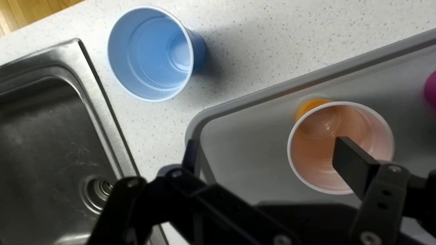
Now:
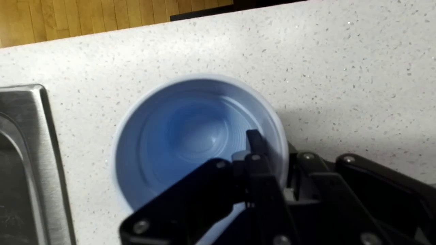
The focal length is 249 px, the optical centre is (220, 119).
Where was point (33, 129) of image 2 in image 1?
[81, 71]
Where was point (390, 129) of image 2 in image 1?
[326, 19]
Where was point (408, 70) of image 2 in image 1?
out of view
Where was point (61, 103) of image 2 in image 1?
[94, 49]
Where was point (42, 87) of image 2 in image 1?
[79, 40]
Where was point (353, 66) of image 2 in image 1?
out of view
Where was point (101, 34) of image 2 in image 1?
out of view
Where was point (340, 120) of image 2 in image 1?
[288, 20]
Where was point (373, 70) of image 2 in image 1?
out of view
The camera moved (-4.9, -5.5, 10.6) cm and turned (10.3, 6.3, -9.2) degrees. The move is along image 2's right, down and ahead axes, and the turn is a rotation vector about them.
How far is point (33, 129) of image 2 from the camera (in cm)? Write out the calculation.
Same point in image 1: (81, 71)
Lens distortion: small
Corrected for the turn = (81, 71) rotated by (-10.3, -6.3, 9.2) degrees = (54, 90)
Parallax in y = 90 − 129 = -39 px
Pixels from centre = 90 − 119 = -29 px
Depth = (focal length × move down − pixels from centre × move ahead) / parallax = (249 × (-5.5) − (-29) × 10.6) / (-39) = (-1369.5 − (-307.4)) / (-39) = -1062.1 / (-39) = 27.2 cm
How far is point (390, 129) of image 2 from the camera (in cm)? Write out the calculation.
Same point in image 1: (326, 19)
Lens distortion: small
Corrected for the turn = (326, 19) rotated by (-10.3, -6.3, 9.2) degrees = (301, 85)
Parallax in x = 301 − 390 = -89 px
Pixels from centre = 301 − 220 = 81 px
Depth = (focal length × move right − pixels from centre × move ahead) / parallax = (249 × (-4.9) − 81 × 10.6) / (-89) = (-1220.1 − 858.6) / (-89) = -2078.7 / (-89) = 23.4 cm
